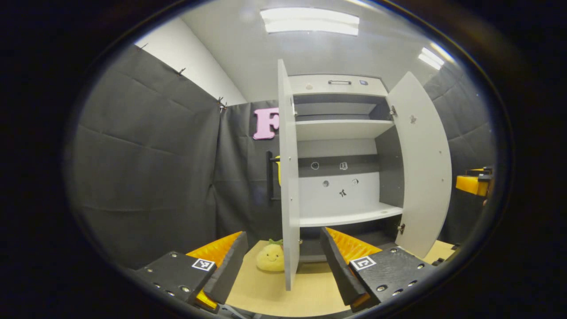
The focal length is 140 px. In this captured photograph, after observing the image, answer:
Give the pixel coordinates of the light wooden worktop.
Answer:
(274, 288)

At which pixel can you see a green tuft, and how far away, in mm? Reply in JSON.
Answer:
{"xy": [277, 242], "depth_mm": 657}

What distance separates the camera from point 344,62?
1.51 m

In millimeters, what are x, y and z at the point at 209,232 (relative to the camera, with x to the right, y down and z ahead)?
(-564, 625, 880)

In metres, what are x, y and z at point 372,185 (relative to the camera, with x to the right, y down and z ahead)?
(0.552, 0.161, 0.725)

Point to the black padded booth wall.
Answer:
(146, 159)

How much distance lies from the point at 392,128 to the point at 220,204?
4.282 feet

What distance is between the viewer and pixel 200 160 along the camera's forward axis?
931 millimetres

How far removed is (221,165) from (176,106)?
0.64 m

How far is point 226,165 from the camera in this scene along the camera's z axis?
1.08m

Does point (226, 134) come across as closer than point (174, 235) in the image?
No

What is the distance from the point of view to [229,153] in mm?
1093

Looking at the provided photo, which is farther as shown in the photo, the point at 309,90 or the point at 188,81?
the point at 188,81

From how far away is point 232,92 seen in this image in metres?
2.06

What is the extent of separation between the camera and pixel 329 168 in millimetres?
787

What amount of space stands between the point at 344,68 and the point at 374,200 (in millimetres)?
2246

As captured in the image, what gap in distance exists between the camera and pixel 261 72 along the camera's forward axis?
6.309 feet

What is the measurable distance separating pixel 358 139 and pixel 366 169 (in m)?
0.21

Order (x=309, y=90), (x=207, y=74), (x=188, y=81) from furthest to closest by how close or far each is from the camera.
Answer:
(x=207, y=74) > (x=188, y=81) > (x=309, y=90)

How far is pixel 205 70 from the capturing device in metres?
1.27
